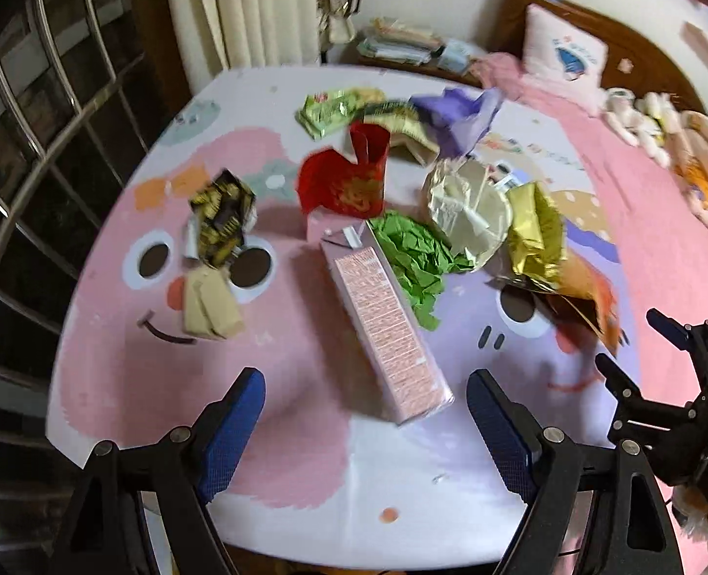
What's the distance between the counter near (122, 352) and point (214, 201), in centimetres? Leave out the unit.

17.0

Let me know the depth of point (214, 201). [centimetres] Leave out the unit.

21.0

What is the depth value of point (611, 338), in centimetres? Leave out the unit.

21.4

What's the distance to the counter near (122, 352) from the camera position, in centimetres? Leave out the unit.

21.9

